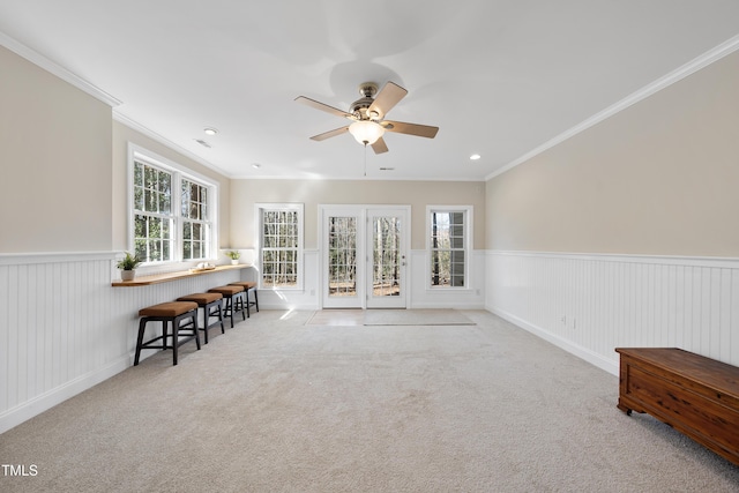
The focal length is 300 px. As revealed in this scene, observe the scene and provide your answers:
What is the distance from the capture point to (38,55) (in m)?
2.16

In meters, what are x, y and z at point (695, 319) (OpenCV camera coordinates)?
(2.48, 0.55, 2.25)

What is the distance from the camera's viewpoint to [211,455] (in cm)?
176

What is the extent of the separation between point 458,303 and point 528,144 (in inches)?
125

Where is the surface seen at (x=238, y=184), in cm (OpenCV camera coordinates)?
(-257, -122, 580)

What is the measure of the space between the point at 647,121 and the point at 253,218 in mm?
5718

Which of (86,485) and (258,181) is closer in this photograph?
(86,485)

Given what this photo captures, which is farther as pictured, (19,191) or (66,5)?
(19,191)

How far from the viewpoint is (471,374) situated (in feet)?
9.40

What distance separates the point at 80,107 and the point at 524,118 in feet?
13.8

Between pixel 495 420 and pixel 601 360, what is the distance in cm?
174

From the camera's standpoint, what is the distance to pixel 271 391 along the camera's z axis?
2.54m

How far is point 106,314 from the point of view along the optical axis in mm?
2809

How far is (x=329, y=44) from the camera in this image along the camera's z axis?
2.00 metres

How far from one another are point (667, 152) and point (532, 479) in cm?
271

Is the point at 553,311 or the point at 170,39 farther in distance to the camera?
the point at 553,311

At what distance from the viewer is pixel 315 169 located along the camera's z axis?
5234 mm

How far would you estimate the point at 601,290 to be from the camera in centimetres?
310

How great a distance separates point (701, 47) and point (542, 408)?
9.17 feet

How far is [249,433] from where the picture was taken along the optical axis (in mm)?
1975

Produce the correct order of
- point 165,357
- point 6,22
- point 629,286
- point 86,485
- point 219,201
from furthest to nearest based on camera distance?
point 219,201 → point 165,357 → point 629,286 → point 6,22 → point 86,485

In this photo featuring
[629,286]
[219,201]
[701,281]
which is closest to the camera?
[701,281]

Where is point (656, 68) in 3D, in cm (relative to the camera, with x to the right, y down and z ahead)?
(221, -137, 228)
